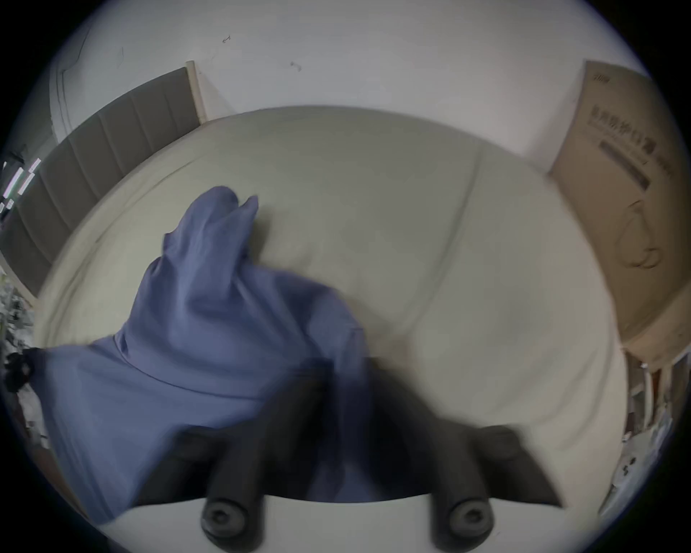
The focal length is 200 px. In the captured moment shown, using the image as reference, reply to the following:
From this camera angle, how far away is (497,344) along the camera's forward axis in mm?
122

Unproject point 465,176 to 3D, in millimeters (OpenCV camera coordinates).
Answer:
(186, -154, 257)

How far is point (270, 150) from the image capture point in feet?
0.96

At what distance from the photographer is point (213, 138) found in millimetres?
400

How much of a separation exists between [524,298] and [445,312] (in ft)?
0.31

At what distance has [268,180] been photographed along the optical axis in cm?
23.0

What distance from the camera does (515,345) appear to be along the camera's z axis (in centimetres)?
12.0

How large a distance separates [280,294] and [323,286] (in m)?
0.03

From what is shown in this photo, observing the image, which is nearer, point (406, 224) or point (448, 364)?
point (448, 364)

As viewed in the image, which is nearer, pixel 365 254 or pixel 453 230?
pixel 365 254

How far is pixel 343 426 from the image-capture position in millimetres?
81

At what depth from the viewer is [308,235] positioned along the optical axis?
0.17 m

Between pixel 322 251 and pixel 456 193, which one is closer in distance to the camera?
pixel 322 251

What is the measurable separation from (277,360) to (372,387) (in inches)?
2.38

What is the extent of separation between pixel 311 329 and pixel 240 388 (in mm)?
58

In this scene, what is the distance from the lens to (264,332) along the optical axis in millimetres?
119

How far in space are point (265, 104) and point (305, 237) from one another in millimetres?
842

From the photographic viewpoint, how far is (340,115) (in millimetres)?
438

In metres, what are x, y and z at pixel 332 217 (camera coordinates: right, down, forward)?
(-0.012, -0.056, 0.187)

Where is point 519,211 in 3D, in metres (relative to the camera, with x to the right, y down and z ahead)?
(0.261, -0.098, 0.222)

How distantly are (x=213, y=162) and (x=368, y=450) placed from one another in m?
0.44

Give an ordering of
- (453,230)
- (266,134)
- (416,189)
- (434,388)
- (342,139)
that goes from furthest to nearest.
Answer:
(266,134) → (342,139) → (416,189) → (453,230) → (434,388)

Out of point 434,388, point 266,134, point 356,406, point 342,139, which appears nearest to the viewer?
point 356,406
